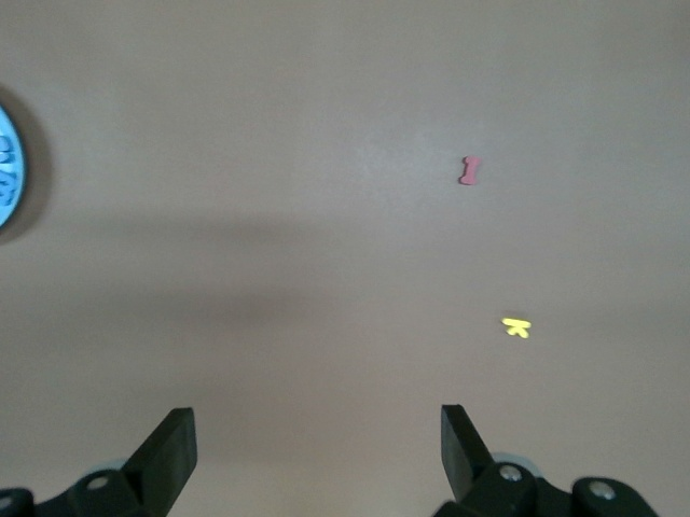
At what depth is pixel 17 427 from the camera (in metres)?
0.521

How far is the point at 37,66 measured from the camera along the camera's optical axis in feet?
1.464

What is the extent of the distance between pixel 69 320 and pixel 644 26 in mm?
738

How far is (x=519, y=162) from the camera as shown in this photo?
475 mm

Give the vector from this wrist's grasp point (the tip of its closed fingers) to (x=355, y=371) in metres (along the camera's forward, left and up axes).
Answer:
(0.357, -0.020, -0.079)

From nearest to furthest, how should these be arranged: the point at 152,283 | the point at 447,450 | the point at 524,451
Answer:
the point at 447,450 < the point at 152,283 < the point at 524,451

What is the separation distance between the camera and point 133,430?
526 millimetres

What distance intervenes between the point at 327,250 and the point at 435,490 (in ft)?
1.161

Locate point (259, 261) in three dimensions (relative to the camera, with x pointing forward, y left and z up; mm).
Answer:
(492, 104, -1)

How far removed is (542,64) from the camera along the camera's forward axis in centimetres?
45.6

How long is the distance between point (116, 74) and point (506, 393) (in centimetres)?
59.0

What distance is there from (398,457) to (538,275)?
0.293m

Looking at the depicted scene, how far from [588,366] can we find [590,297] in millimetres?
90

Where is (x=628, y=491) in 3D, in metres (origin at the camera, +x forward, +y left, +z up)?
(0.094, -0.064, -0.053)

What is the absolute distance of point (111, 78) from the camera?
0.449m

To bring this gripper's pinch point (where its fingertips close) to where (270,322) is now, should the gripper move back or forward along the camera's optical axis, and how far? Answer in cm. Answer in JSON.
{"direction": "forward", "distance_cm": 34.3}

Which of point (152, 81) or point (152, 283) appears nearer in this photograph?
point (152, 81)

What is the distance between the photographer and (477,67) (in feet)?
1.496

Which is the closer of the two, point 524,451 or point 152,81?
point 152,81

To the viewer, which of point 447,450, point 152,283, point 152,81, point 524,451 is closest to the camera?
point 447,450

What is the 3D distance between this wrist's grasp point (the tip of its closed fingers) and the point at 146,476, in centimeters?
6.7

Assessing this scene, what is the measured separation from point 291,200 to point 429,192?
159 millimetres

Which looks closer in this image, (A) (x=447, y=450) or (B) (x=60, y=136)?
(A) (x=447, y=450)

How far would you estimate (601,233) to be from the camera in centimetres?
49.2

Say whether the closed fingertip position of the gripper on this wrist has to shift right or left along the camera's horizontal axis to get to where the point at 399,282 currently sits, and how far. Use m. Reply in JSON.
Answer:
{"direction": "right", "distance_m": 0.073}

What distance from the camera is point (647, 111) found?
0.466 meters

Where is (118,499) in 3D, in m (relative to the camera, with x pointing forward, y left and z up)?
(0.096, 0.053, -0.056)
